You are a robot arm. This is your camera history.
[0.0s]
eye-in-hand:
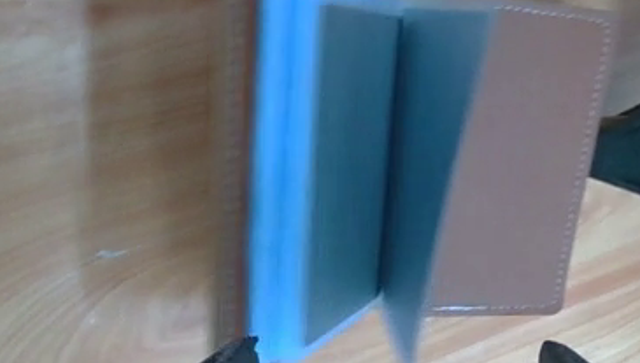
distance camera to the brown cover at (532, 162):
243 millimeters
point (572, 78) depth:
241 millimeters
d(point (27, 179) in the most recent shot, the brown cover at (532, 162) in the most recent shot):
148 millimeters
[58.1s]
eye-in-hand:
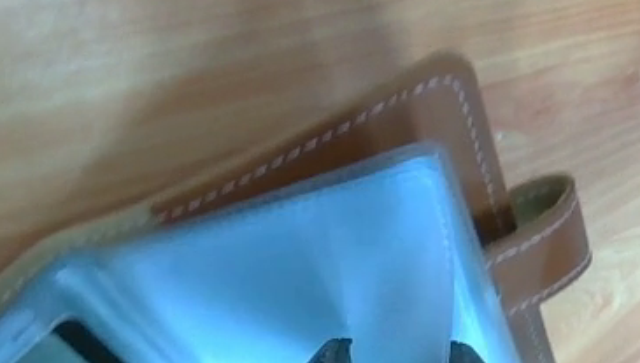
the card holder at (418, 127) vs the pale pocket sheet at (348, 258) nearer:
the pale pocket sheet
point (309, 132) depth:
161 millimeters
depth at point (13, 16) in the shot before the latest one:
187 millimeters
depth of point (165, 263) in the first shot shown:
216 millimeters
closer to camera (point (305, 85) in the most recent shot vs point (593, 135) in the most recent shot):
point (305, 85) in the most recent shot
